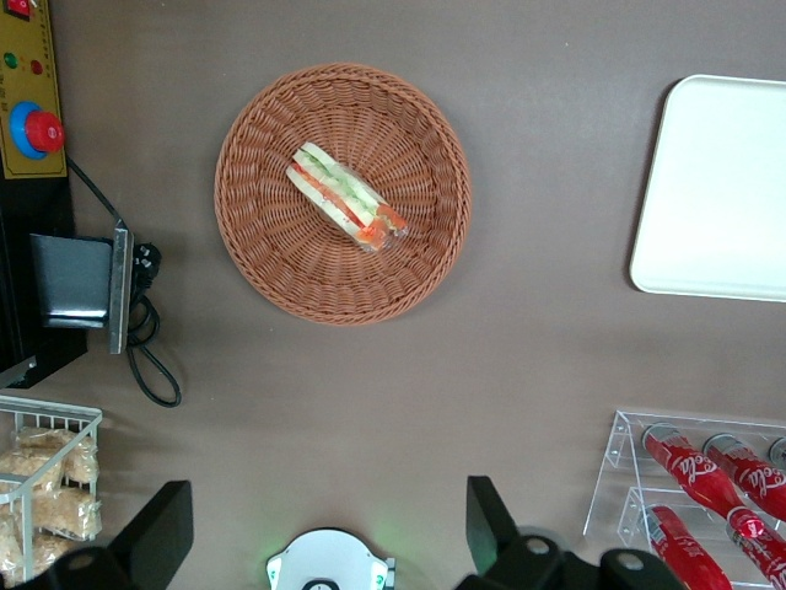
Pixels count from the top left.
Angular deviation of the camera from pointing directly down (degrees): 15°
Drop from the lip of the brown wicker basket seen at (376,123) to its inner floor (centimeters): 4.2cm
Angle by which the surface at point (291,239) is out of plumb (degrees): 87°
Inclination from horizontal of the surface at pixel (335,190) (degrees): 43°
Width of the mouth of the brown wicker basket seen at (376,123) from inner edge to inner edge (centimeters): 27.4cm
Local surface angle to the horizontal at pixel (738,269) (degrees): 0°
